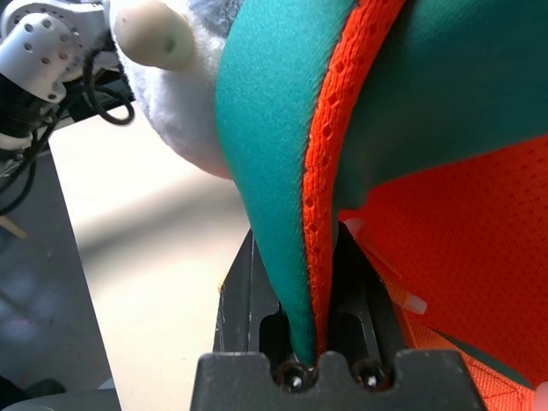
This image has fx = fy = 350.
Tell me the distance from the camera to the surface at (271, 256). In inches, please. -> about 3.1 in
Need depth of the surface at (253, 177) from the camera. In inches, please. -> about 3.0 in
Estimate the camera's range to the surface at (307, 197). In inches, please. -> about 2.7 in
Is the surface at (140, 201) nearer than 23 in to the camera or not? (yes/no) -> yes
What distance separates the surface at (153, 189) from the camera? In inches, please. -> about 17.1 in
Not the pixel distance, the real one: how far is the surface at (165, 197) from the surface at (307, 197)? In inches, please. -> about 14.6 in
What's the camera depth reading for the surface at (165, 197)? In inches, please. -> about 16.3 in
